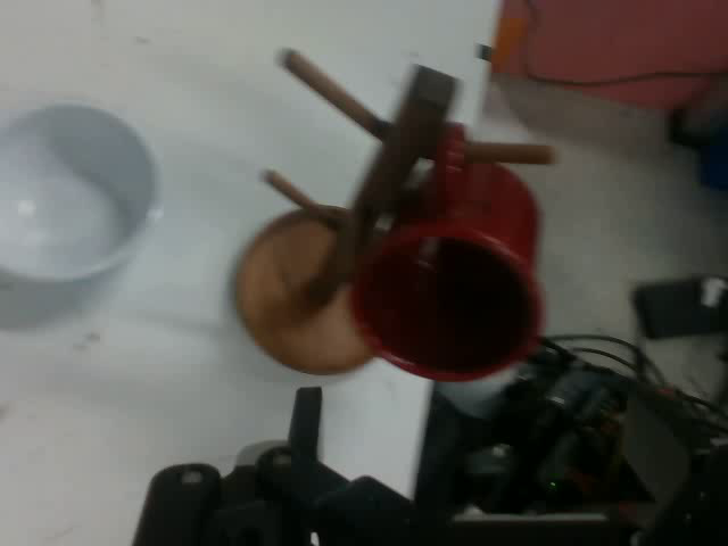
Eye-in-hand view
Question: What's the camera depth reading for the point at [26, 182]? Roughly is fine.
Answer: The depth is 55 cm.

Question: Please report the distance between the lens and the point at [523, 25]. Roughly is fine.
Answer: The camera is 124 cm from the point at [523, 25].

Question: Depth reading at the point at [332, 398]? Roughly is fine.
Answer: Roughly 56 cm from the viewpoint.

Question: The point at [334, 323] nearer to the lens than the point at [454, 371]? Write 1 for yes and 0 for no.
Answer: 0

